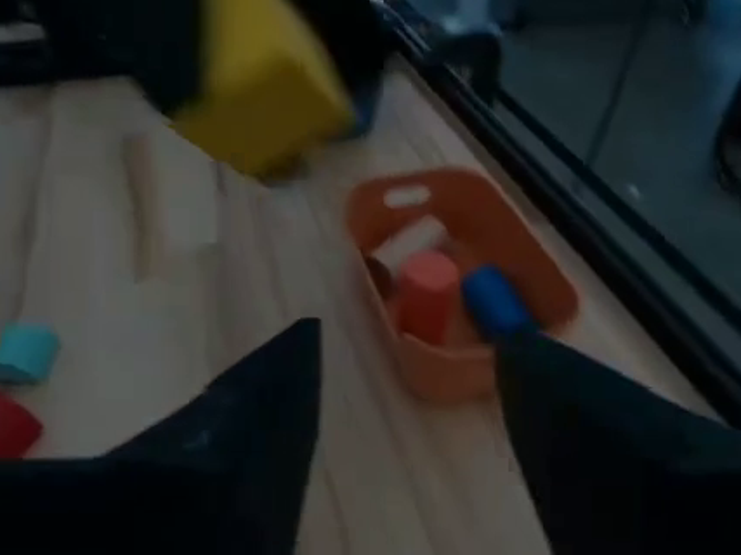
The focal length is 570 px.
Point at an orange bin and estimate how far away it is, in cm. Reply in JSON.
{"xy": [446, 372], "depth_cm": 29.4}
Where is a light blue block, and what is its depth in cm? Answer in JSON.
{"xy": [18, 363], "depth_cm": 31.5}
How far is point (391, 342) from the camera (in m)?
0.328
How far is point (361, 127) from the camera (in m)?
0.528
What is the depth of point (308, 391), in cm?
8.9
